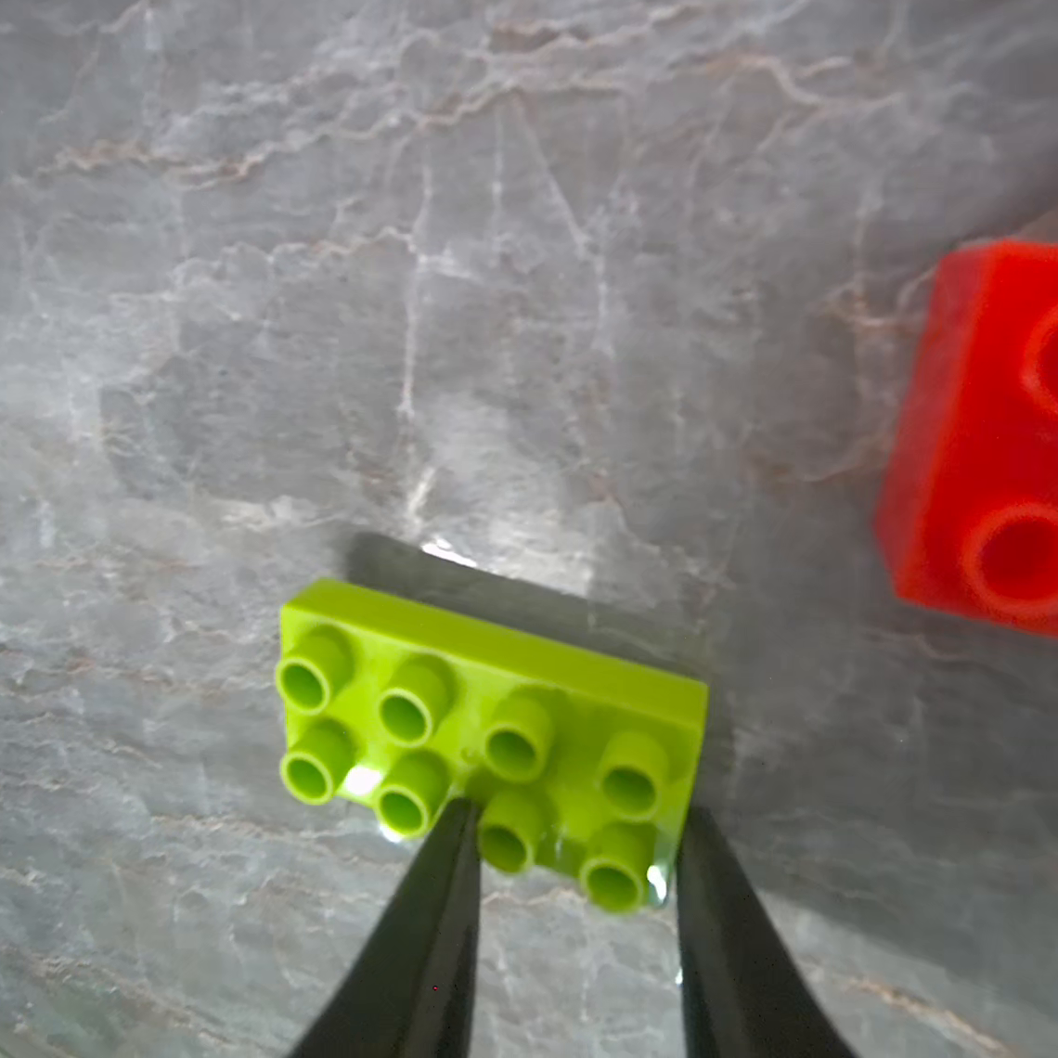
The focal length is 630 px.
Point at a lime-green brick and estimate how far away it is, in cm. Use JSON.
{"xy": [437, 703], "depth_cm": 8.9}
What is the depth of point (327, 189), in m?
0.090
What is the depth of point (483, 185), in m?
0.083
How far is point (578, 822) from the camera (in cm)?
9.0
